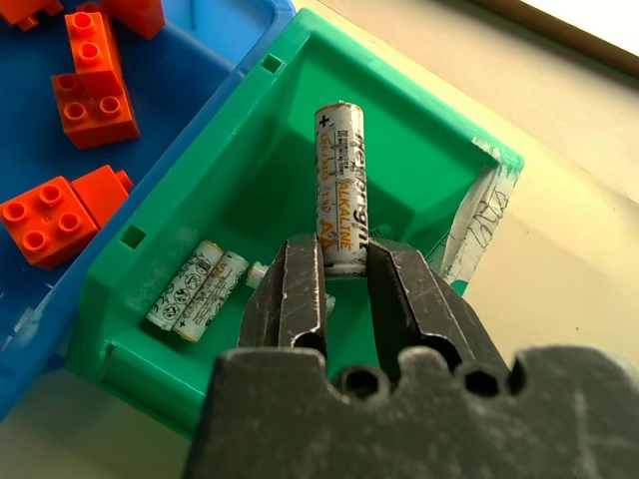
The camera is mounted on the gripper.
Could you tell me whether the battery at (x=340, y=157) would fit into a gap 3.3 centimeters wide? yep
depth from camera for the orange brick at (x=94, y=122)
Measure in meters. It's 0.18 meters away.
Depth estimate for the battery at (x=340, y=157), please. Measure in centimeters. Its depth is about 11 centimeters.
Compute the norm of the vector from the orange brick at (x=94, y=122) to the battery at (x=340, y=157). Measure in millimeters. ~135 millimeters
